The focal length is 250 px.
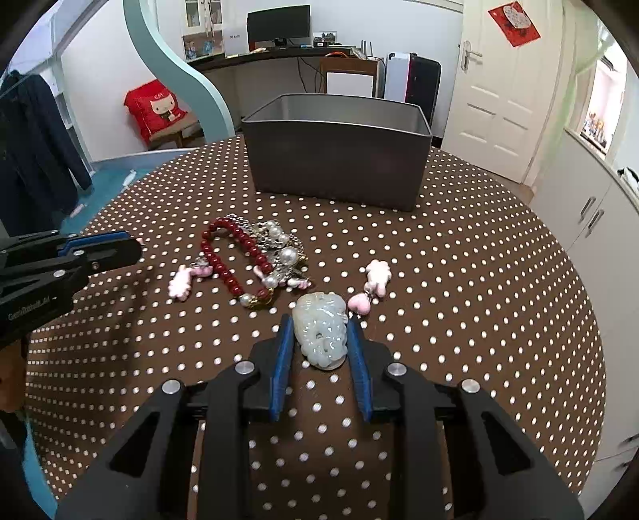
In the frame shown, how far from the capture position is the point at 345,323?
12.6 centimetres

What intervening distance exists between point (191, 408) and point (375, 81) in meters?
1.52

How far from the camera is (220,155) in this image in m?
0.27

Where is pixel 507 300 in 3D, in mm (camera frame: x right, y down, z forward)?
(137, 28, 140)

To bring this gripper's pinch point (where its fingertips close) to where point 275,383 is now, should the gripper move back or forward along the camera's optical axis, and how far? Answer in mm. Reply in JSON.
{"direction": "back", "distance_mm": 59}

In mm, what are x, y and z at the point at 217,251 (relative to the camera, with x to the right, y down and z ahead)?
(-75, -7, 172)

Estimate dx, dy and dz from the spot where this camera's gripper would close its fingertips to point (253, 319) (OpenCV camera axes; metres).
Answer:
(-0.039, -0.003, 0.009)

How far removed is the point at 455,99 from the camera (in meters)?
1.35

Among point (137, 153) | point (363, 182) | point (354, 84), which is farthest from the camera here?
point (354, 84)

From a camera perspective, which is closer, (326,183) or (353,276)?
(353,276)

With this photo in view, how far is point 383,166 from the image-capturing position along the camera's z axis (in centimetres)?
16.9

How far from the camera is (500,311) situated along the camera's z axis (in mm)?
134

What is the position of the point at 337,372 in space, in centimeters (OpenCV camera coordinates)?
(0.9, 5.7, 11.8)

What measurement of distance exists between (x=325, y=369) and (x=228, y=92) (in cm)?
247.2

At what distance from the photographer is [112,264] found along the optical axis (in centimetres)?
11.2

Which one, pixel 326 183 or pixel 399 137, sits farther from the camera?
pixel 326 183

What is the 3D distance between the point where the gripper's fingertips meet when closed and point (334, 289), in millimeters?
30

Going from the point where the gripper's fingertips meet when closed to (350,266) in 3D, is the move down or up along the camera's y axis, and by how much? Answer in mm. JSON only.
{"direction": "up", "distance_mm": 34}

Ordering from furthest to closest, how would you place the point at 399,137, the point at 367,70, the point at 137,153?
the point at 367,70
the point at 137,153
the point at 399,137

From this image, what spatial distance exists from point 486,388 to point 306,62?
224.5 centimetres

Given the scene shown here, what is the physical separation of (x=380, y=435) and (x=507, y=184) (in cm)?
226.6

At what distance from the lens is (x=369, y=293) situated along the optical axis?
142 millimetres

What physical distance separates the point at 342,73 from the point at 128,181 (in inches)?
48.37

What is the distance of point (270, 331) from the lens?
0.13 meters

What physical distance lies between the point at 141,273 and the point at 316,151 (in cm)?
16.7

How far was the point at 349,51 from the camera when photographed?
40.13 inches
